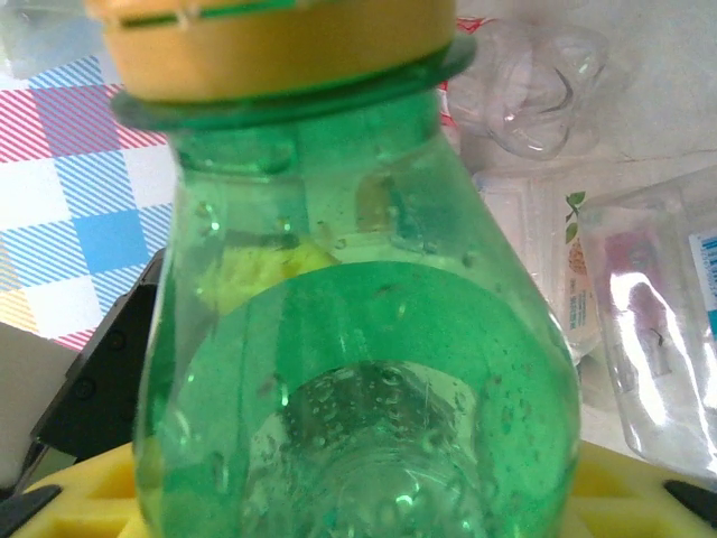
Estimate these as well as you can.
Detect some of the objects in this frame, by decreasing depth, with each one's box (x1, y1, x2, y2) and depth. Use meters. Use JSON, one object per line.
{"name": "checkered tablecloth", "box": [0, 55, 175, 350], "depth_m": 0.625}
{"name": "clear plastic container", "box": [474, 164, 624, 363], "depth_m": 0.218}
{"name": "clear plastic bottle", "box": [447, 19, 608, 160], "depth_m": 0.206}
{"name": "clear plastic container", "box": [579, 168, 717, 479], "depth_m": 0.170}

